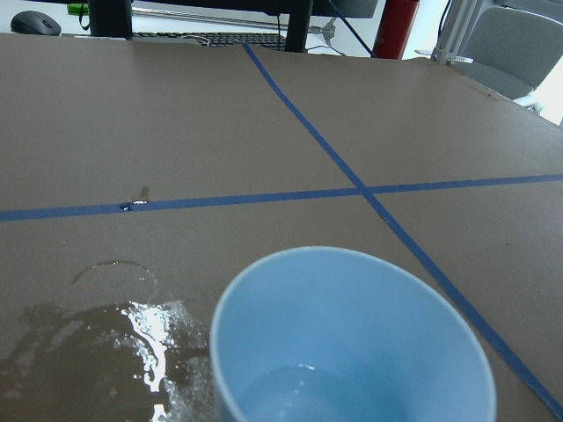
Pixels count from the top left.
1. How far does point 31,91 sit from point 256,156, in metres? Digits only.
0.23
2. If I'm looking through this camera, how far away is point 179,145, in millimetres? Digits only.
355
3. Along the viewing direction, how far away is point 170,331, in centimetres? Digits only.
20
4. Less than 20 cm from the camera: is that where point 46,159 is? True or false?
False
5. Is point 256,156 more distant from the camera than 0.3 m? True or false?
True
